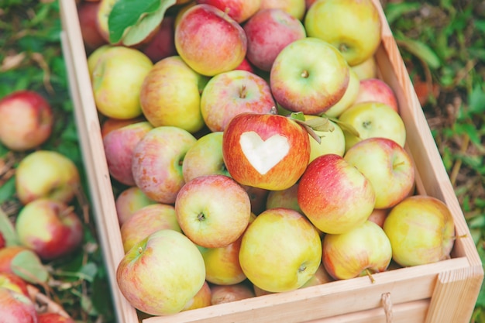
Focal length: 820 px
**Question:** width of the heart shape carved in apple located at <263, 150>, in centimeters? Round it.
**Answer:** 4 centimeters

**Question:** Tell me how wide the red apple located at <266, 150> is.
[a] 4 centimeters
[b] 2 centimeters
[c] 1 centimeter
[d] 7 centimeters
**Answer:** [d]

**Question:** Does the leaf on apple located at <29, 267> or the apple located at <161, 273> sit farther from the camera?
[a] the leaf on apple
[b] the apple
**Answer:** [a]

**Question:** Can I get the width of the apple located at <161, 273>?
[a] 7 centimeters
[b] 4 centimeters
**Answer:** [a]

